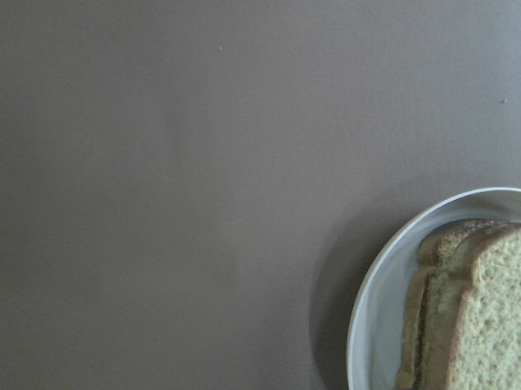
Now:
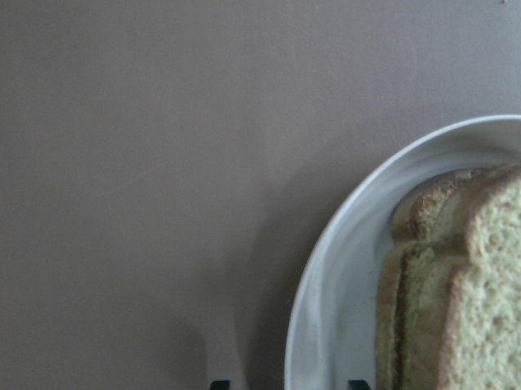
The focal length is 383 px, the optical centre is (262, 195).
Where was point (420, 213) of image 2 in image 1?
[440, 249]
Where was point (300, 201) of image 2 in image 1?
[357, 235]
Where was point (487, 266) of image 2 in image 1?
[483, 288]
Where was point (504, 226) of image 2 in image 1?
[494, 264]
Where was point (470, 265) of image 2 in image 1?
[472, 287]
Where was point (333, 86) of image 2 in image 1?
[384, 157]
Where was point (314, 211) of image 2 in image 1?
[366, 242]
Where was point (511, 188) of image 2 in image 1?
[500, 242]
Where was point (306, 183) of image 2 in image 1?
[362, 222]
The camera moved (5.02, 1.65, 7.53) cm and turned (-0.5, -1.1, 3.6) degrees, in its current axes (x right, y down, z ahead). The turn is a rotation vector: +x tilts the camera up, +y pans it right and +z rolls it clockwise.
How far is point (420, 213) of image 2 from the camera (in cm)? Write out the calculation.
Same point in image 1: (440, 249)
Lens distortion: small
Corrected for the turn = (440, 249) rotated by (0.5, 1.1, -3.6) degrees = (452, 234)
Disparity in x = 452 - 420 = 32 px
Pixels from centre = 452 - 262 = 190 px
Depth = (focal length * move right - pixels from centre * move ahead) / disparity = (383 * 5.02 - 190 * 7.53) / 32 = (1922.66 - 1430.7) / 32 = 491.96 / 32 = 15.4 cm
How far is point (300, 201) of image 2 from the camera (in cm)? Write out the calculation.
Same point in image 1: (357, 235)
Lens distortion: small
Corrected for the turn = (357, 235) rotated by (0.5, 1.1, -3.6) degrees = (367, 226)
Disparity in x = 367 - 300 = 67 px
Pixels from centre = 367 - 262 = 105 px
Depth = (focal length * move right - pixels from centre * move ahead) / disparity = (383 * 5.02 - 105 * 7.53) / 67 = (1922.66 - 790.65) / 67 = 1132.01 / 67 = 16.9 cm
